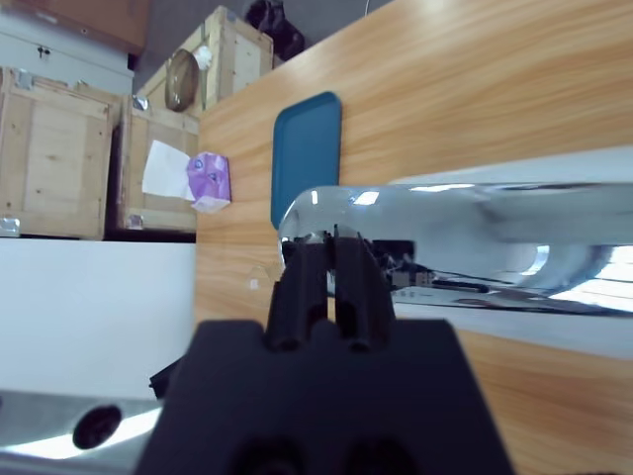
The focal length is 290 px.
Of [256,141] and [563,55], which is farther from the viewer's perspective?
[256,141]

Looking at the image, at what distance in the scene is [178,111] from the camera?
1287 mm

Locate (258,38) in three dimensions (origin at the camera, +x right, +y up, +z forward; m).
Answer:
(-0.282, 0.907, 1.242)

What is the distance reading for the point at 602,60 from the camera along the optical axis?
26.9 centimetres

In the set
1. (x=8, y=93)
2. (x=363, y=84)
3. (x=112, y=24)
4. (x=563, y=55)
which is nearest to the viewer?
(x=563, y=55)

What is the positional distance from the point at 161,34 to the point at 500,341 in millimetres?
4279

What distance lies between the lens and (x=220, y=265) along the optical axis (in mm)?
739

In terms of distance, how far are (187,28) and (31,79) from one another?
264.3 centimetres

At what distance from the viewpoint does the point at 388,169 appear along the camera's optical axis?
42.5 cm

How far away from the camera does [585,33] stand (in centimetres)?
27.8

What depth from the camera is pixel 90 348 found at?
0.74 metres

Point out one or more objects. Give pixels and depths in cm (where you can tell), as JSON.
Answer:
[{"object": "table", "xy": [474, 69], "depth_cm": 34.9}, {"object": "teal tray", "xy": [306, 154], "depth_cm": 53.5}, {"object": "chrome lever", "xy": [466, 243]}]

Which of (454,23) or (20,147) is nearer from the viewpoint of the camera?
(454,23)

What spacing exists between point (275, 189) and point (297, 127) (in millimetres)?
125

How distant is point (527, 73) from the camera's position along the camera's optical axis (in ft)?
1.03

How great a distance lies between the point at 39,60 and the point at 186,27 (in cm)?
173.7

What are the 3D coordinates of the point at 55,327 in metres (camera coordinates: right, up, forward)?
(-0.649, -0.182, 0.696)

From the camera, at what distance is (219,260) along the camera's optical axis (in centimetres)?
74.3
